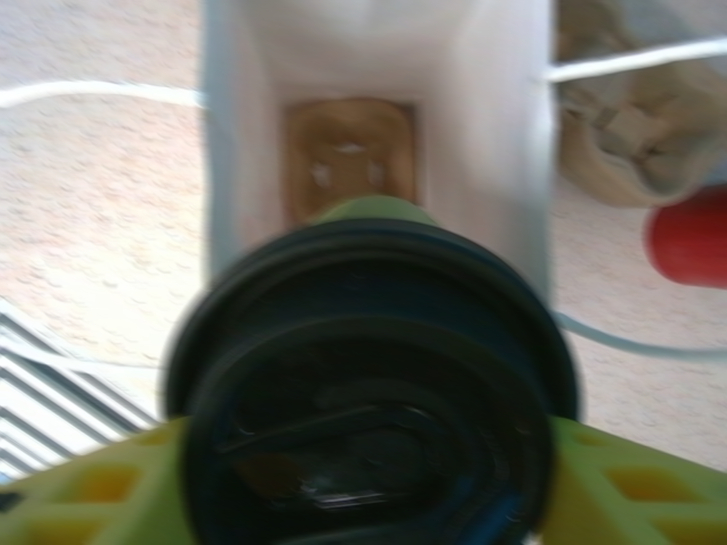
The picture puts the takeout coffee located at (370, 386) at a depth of 7.7 cm.
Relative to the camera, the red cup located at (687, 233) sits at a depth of 36.4 cm.
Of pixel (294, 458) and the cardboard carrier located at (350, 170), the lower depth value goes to pixel (294, 458).
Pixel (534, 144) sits 14.5 cm from the camera.
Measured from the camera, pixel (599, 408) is 42.2 cm away.
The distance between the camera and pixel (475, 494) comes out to 8.2 cm.
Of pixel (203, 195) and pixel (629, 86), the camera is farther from pixel (203, 195).
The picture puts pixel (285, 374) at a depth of 7.7 cm.
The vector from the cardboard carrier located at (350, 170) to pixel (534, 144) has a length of 25.7 cm.
